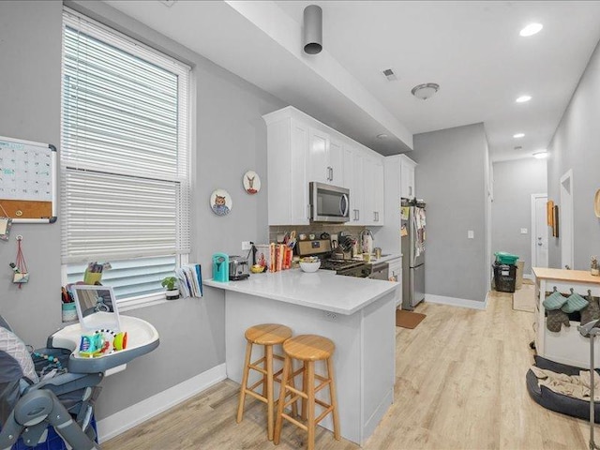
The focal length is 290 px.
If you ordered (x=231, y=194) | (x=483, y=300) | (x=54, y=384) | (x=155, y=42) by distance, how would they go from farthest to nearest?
(x=483, y=300) → (x=231, y=194) → (x=155, y=42) → (x=54, y=384)

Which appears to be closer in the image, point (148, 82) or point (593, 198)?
point (148, 82)

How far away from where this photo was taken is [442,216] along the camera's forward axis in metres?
5.08

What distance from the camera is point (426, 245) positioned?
17.1 feet

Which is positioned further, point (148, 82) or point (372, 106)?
point (372, 106)

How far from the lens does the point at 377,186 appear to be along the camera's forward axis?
15.3ft

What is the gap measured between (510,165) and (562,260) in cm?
396

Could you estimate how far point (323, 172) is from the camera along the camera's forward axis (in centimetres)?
331

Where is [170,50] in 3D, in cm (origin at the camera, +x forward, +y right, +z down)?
(224, -99, -134)

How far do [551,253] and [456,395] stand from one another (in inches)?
200

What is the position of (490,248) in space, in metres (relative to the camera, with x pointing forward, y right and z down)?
(6.59, 4.29, 0.54)

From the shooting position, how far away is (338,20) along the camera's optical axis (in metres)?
2.37

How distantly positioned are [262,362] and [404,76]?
3216mm

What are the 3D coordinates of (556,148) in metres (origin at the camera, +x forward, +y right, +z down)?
(5.07, 4.43, -1.32)

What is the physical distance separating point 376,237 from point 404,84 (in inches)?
93.9

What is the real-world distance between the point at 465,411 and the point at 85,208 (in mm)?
2956

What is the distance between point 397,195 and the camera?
4723 mm

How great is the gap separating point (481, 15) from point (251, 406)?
11.5 feet

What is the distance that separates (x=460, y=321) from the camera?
4.08 m

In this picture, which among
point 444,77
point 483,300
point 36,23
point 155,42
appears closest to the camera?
point 36,23

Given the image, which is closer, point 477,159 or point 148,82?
point 148,82

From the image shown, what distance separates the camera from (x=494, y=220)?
761 centimetres

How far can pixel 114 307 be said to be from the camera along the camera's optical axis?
1.42m
